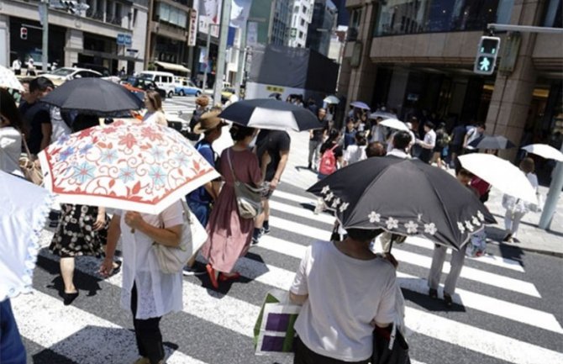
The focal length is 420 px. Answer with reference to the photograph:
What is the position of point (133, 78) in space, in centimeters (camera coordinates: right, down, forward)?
(-1182, -824, 3381)

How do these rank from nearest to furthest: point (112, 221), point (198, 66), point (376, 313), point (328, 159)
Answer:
1. point (376, 313)
2. point (112, 221)
3. point (328, 159)
4. point (198, 66)

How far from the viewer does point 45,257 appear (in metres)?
5.13

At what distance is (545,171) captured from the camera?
18625mm

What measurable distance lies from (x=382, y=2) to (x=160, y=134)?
2491 cm

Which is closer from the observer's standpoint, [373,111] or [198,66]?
[373,111]

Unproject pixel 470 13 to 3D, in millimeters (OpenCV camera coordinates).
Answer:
(8045, -7167, 18094)

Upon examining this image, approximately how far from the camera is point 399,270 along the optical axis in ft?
20.7

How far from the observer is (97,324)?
155 inches

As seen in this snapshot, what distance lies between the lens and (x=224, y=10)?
1359cm

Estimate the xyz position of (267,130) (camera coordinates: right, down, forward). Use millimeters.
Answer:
(-212, -782, 6473)

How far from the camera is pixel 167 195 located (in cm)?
225

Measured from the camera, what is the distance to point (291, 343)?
267cm

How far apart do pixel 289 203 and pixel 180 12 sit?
54.6 meters

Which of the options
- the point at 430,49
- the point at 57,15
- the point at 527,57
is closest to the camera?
the point at 527,57

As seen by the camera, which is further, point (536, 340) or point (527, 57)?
point (527, 57)

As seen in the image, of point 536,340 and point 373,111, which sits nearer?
point 536,340

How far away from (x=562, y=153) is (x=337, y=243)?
27.5 ft

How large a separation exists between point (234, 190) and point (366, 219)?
2.76m

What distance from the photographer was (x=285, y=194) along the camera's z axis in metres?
10.1

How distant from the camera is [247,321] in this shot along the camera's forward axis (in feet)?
14.2

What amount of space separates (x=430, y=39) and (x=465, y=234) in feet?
65.2

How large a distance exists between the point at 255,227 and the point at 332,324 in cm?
389
